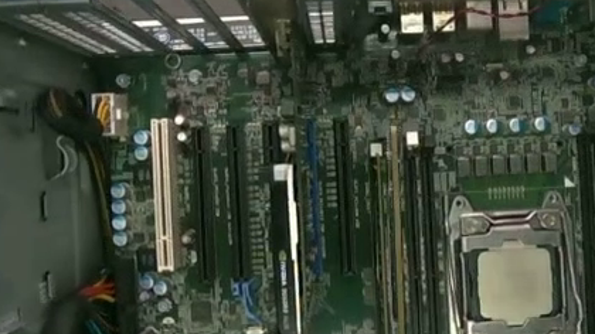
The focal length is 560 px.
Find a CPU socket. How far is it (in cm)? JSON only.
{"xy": [512, 280], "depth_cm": 32.5}
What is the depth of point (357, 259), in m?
0.329
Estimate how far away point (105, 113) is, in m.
0.298
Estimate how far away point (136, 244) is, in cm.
32.2
